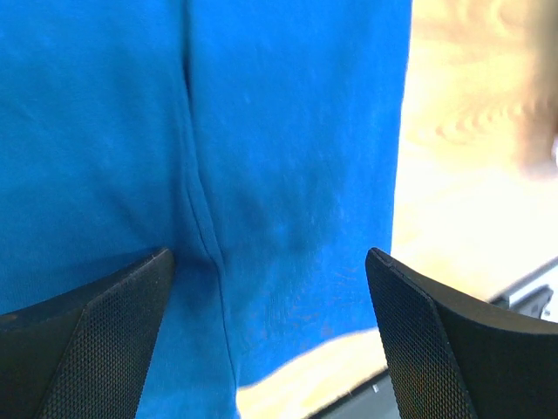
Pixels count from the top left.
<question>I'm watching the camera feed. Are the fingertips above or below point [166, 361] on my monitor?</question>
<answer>In the image, the fingertips are above point [166, 361].</answer>
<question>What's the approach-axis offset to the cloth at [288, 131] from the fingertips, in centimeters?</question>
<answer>Still 5.2 centimeters.</answer>
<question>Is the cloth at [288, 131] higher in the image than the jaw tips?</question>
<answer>Yes.</answer>
